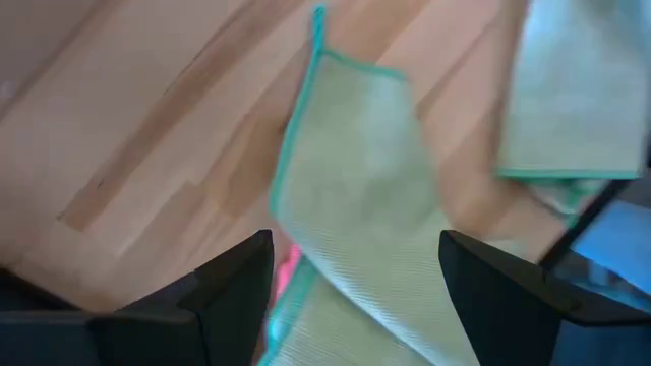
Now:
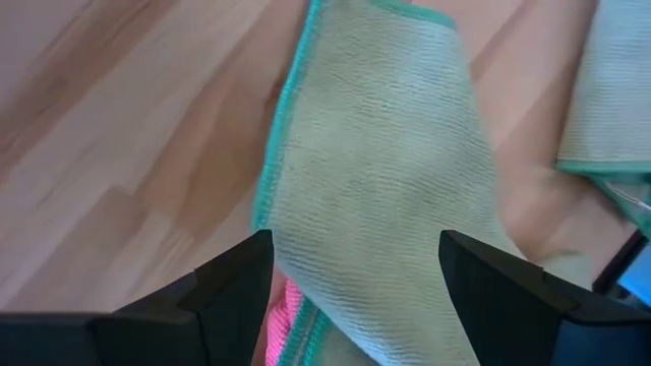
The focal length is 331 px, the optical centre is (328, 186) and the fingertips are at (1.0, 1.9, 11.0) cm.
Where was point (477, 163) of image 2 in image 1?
[421, 172]
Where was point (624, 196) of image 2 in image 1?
[549, 196]
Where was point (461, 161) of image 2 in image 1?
[409, 170]
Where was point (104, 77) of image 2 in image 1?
[184, 117]
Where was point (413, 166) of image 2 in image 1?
[377, 173]
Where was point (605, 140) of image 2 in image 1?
[531, 155]
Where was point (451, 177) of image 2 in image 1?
[403, 181]
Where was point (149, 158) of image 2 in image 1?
[208, 163]
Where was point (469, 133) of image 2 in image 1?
[414, 151]
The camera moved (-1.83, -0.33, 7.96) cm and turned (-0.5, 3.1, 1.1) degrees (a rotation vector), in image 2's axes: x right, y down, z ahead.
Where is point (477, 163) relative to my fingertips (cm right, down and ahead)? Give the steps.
Match in image 1: (421, 172)
Lens distortion: small
Corrected for the turn = (421, 172) rotated by (0.5, -3.1, -1.1) degrees = (402, 168)
Parallax in x = 402 - 477 = -75 px
Pixels from centre = 402 - 328 = 74 px
Depth = (focal length * move right - pixels from centre * move ahead) / parallax = (331 * (-1.83) - 74 * 7.96) / (-75) = (-605.73 - 589.04) / (-75) = -1194.77 / (-75) = 15.9 cm
Right of the camera = (x - centre x) * depth / focal length = (477 - 328) * 15.9 / 331 = 7.2 cm
Down from the camera = (y - centre y) * depth / focal length = (163 - 186) * 15.9 / 331 = -1.1 cm
From the fingertips = (right, down, depth) - fingertips = (7.2, -1.1, 15.9) - (1.0, 1.9, 11.0) = (6.2, -3.0, 4.9) cm
If I closed now, would that point be between the fingertips? no
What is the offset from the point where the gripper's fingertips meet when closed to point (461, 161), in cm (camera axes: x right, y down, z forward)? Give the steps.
Match in image 1: (409, 170)
Lens distortion: small
Corrected for the turn = (409, 170) rotated by (0.5, -3.1, -1.1) degrees = (390, 166)
Parallax in x = 390 - 461 = -71 px
Pixels from centre = 390 - 328 = 62 px
Depth = (focal length * move right - pixels from centre * move ahead) / parallax = (331 * (-1.83) - 62 * 7.96) / (-71) = (-605.73 - 493.52) / (-71) = -1099.25 / (-71) = 15.5 cm
Right of the camera = (x - centre x) * depth / focal length = (461 - 328) * 15.5 / 331 = 6.2 cm
Down from the camera = (y - centre y) * depth / focal length = (161 - 186) * 15.5 / 331 = -1.2 cm
From the fingertips = (right, down, depth) - fingertips = (6.2, -1.2, 15.5) - (1.0, 1.9, 11.0) = (5.2, -3.1, 4.5) cm
If I closed now, would that point be between the fingertips? no
